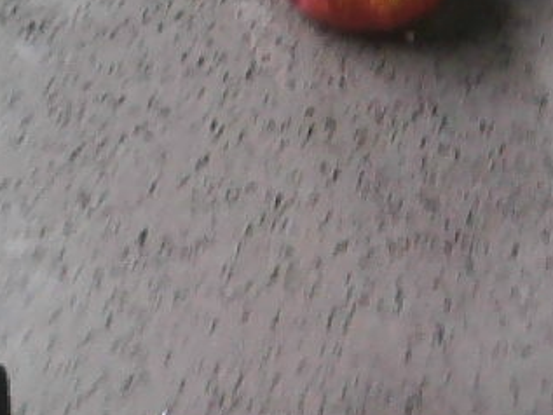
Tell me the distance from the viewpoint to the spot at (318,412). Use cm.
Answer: 23.0 centimetres, roughly.
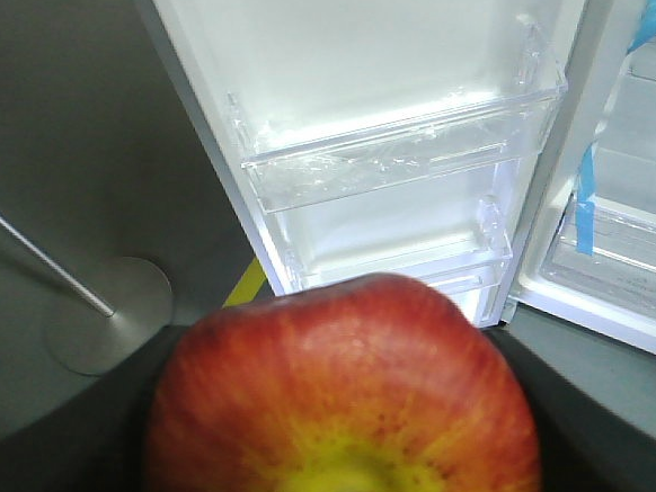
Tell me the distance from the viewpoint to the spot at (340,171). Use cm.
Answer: 48.6 centimetres, roughly.
